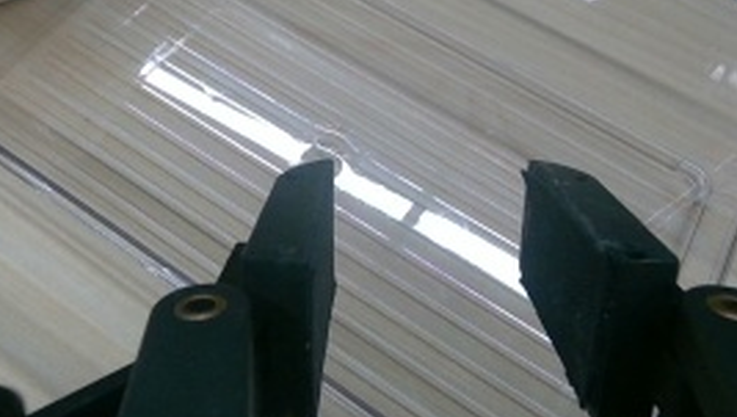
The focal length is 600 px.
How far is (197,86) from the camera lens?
233mm

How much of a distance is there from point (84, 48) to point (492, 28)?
0.555 feet

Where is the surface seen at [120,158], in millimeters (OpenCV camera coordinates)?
(-90, -18, 219)

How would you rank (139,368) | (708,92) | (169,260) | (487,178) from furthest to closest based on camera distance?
(708,92)
(487,178)
(169,260)
(139,368)

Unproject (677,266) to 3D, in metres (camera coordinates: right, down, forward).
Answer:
(0.037, 0.007, 0.071)

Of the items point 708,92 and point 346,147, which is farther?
point 708,92

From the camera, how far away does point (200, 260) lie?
205 mm

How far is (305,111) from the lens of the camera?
0.760 feet

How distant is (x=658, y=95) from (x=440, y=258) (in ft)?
0.399

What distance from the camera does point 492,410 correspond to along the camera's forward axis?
19.2cm

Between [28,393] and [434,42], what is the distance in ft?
0.631

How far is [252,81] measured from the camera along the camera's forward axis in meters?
0.236

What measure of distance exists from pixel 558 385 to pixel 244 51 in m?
0.171

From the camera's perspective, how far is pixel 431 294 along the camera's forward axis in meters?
0.206

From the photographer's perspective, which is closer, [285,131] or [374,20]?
[285,131]

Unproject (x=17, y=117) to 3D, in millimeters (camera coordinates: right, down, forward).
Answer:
(-131, -34, 223)

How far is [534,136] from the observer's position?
234 millimetres

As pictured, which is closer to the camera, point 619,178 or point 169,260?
point 169,260

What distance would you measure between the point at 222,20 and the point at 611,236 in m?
0.211

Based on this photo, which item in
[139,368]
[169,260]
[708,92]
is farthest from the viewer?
[708,92]

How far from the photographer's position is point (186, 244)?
0.207 meters

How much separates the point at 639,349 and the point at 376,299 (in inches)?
5.22

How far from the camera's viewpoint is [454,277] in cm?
20.9
